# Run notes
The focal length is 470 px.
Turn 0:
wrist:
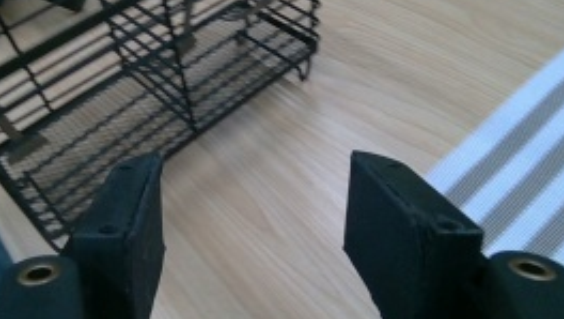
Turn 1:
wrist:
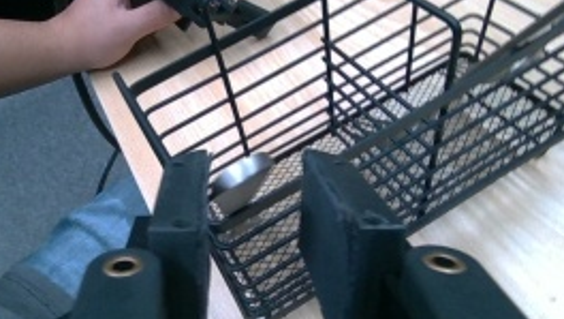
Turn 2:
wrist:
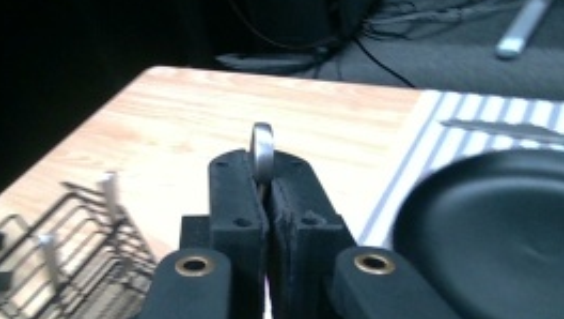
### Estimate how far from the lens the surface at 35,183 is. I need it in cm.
63 centimeters

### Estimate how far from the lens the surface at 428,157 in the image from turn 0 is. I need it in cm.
29 centimeters

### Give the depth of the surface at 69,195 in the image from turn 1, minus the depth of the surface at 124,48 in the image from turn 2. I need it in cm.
-48 centimeters

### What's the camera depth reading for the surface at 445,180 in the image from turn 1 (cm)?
25 centimeters

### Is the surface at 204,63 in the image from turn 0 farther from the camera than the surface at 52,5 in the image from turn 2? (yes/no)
no

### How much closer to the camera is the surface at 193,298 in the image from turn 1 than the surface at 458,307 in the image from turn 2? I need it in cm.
29 centimeters

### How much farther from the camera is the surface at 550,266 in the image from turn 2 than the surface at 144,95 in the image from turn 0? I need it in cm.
7 centimeters

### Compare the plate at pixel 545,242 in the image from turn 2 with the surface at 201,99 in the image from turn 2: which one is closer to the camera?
the plate at pixel 545,242 in the image from turn 2

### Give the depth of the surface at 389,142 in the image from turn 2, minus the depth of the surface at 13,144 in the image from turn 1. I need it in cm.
-73 centimeters

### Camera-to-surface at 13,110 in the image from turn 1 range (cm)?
136 centimeters

